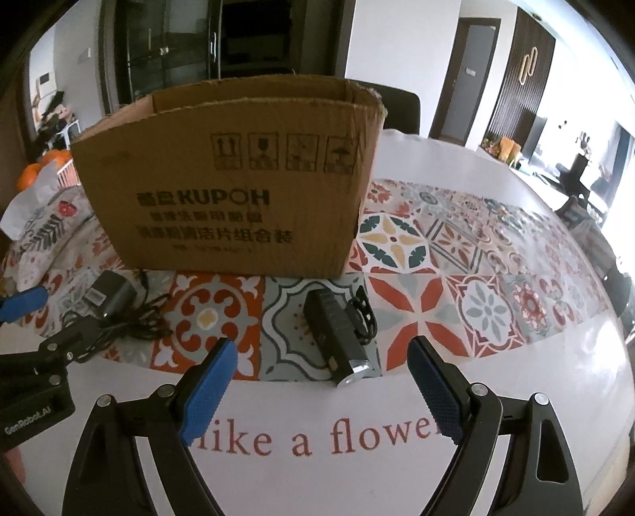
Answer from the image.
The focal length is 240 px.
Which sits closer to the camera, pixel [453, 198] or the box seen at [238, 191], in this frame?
the box seen at [238, 191]
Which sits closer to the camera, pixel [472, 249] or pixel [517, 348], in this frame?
pixel [517, 348]
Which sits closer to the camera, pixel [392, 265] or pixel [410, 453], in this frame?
pixel [410, 453]
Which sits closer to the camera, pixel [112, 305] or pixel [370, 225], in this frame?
pixel [112, 305]
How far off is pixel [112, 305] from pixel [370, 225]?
~27.9 cm
